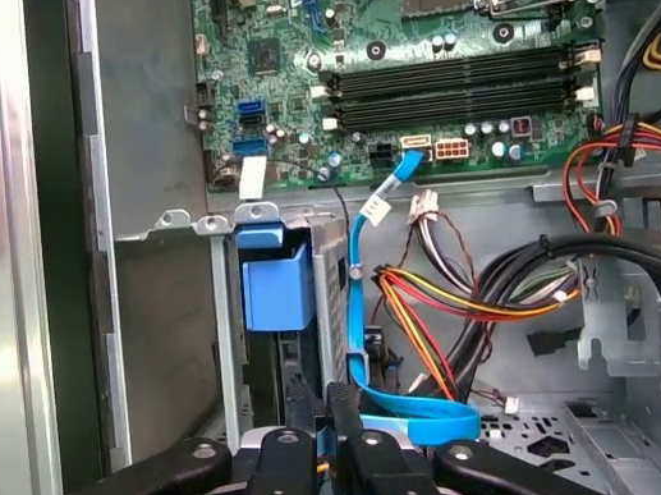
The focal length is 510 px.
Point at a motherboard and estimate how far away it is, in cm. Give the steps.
Pixel: (370, 28)
Endpoints: (194, 43), (597, 41)
Apparent span = √((597 - 194)² + (43 - 41)²) = 403 px
Physical span ≈ 24.4 cm
Distance from the camera = focal length · physical span / apparent span = 510 · 24.4 / 403 = 30.9 cm
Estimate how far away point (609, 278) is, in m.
0.252
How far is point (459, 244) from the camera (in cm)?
31.8
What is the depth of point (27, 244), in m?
0.402
